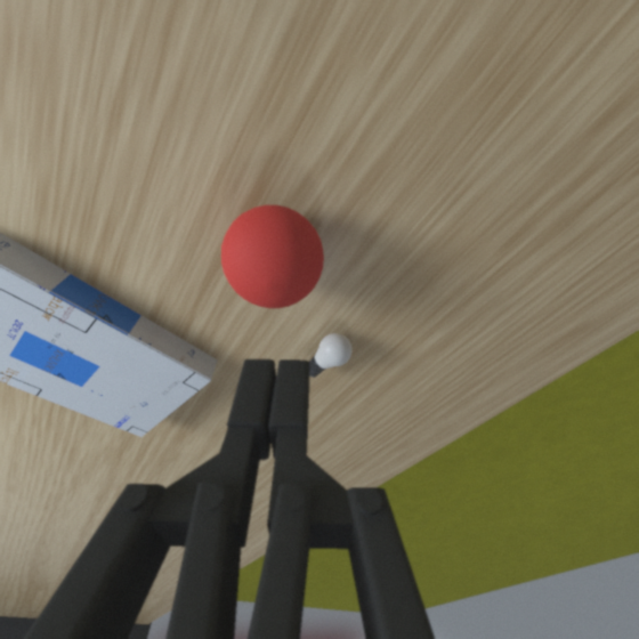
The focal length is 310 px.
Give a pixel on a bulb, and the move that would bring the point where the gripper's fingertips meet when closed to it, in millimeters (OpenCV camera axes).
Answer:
[330, 354], offset (23, 12, 172)

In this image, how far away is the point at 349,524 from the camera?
0.060 metres

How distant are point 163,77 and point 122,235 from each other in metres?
0.108

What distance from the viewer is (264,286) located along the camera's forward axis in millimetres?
180

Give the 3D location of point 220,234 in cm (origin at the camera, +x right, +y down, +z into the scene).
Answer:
(-7.3, -6.3, 22.8)

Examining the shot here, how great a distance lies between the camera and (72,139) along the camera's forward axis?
0.188 meters

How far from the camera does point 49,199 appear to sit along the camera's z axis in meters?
0.209

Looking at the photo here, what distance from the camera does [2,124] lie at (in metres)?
0.182

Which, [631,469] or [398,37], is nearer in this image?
[398,37]

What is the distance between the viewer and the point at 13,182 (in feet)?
0.662

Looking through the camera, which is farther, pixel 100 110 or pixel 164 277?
pixel 164 277

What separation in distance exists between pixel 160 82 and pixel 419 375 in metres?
0.320

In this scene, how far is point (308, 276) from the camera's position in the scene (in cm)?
18.7

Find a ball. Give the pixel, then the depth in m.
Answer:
(272, 256), 0.172 m

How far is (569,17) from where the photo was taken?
161 millimetres

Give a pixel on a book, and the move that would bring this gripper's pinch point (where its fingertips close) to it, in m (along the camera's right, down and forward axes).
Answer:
[89,347], offset (-0.179, 0.005, 0.160)

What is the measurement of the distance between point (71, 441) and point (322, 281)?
0.389 metres

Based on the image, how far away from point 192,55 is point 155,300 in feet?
0.570

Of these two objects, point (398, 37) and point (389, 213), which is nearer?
point (398, 37)

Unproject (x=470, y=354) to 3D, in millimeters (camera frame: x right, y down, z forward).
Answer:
(154, 36, 316)
